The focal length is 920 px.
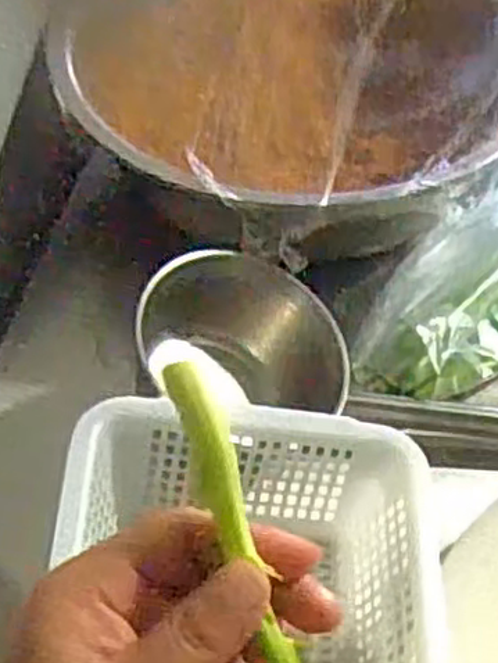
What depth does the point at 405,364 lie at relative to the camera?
69.6 cm

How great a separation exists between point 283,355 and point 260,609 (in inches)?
17.15

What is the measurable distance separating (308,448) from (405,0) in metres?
0.440

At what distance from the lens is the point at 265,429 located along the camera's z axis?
1.998 ft

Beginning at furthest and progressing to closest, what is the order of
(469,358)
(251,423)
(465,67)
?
(465,67)
(469,358)
(251,423)

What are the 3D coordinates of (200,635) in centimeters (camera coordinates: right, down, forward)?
(-1.4, 8.8, 26.1)

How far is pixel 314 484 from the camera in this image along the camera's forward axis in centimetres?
63.3

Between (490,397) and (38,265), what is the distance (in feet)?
1.307

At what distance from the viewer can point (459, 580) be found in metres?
0.568

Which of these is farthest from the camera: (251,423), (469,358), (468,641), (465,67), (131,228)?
(131,228)

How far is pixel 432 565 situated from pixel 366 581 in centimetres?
6.9

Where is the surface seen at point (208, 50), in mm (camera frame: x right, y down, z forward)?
(-34, -246, 832)

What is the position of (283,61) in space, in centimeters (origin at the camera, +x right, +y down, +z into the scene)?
(3.2, -24.1, 84.2)

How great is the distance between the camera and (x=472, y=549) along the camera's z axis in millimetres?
578

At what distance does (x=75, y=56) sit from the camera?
798mm

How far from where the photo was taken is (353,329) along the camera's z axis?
72.1cm

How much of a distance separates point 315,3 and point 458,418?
1.358 ft

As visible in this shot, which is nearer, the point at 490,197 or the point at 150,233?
the point at 490,197

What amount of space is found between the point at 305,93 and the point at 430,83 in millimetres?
131

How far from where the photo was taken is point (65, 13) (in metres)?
0.807

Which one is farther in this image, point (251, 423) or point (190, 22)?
point (190, 22)

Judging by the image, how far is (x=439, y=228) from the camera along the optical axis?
0.717 meters

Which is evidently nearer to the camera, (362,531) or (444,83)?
(362,531)
